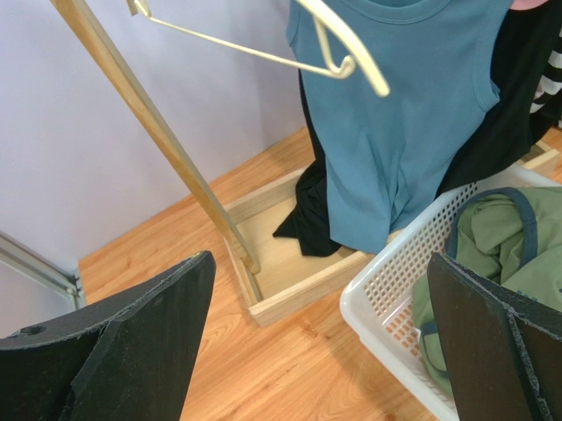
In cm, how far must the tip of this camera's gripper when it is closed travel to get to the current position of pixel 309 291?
45.7

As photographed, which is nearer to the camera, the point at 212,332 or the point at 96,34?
the point at 96,34

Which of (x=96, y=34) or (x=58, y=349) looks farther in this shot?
(x=96, y=34)

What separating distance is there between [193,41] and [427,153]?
43.6 cm

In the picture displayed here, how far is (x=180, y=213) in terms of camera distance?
82.7 centimetres

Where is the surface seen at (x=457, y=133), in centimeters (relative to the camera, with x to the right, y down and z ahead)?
(21.6, -9.5, 44.5)

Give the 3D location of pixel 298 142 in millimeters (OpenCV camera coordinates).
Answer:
(41, -151, 855)

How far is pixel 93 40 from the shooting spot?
357 millimetres

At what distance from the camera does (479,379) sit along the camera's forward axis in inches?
3.70

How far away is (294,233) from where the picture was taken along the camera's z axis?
69.5 centimetres

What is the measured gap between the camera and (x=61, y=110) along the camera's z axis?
25.30 inches

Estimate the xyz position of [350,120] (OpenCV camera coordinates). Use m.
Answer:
(0.097, -0.126, 0.522)

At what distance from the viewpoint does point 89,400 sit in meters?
0.074

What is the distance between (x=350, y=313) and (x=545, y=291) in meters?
0.227

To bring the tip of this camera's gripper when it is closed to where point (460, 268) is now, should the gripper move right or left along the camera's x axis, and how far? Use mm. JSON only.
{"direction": "right", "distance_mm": 42}

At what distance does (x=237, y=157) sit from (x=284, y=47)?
252 millimetres

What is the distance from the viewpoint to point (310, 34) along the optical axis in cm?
46.0

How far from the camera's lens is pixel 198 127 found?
30.21 inches

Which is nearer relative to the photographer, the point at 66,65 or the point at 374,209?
the point at 374,209

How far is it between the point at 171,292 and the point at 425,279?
520 mm

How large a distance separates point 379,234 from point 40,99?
55.7 centimetres

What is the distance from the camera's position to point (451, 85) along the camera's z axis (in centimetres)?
41.0

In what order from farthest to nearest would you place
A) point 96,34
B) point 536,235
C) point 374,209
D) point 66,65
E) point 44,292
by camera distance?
point 44,292 > point 66,65 > point 374,209 > point 536,235 > point 96,34

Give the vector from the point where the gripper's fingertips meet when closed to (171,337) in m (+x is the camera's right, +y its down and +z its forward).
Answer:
(-0.046, 0.015, -0.038)

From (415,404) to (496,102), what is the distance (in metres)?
0.395

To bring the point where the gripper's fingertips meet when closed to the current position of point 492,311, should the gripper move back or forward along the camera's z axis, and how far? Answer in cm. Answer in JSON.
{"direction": "back", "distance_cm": 6.1}

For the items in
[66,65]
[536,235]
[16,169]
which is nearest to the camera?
[536,235]
